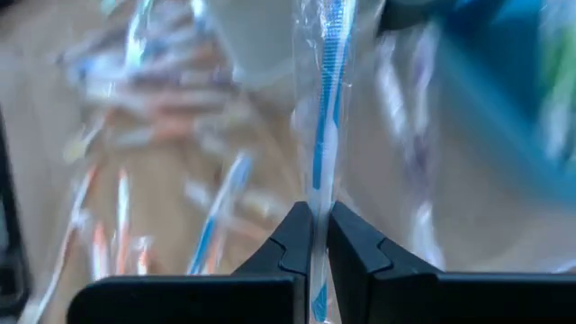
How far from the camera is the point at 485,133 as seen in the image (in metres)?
0.248

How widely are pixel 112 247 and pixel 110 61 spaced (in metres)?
0.217

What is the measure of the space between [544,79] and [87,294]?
0.944 feet

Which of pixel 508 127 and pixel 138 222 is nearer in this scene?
pixel 508 127

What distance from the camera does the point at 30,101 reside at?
390 millimetres

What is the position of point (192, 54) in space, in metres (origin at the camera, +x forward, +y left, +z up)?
(0.333, 0.117, 0.123)

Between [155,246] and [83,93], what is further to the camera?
[83,93]

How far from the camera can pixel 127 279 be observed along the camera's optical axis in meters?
0.035

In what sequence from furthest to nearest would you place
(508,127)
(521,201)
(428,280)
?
(521,201), (508,127), (428,280)

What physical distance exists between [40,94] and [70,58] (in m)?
0.063

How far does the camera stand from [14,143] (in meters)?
0.378

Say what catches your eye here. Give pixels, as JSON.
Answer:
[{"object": "blue toothbrush", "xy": [326, 108]}]

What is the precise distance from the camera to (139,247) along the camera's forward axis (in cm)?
29.7

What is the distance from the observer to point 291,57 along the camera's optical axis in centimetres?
31.6

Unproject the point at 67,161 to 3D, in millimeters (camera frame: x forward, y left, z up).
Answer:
(348, 274, 0)

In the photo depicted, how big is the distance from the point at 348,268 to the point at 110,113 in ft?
1.208

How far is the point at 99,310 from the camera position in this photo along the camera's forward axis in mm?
34

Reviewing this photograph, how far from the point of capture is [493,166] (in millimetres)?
243
